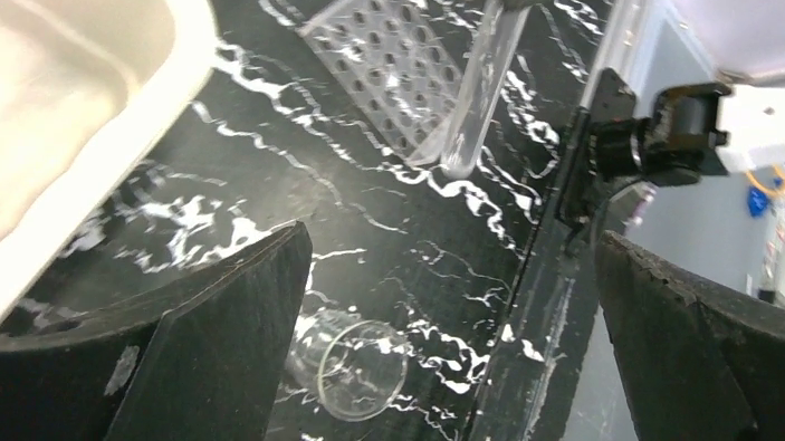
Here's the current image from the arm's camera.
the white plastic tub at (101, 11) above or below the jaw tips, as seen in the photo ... above
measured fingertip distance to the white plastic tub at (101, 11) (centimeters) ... 18
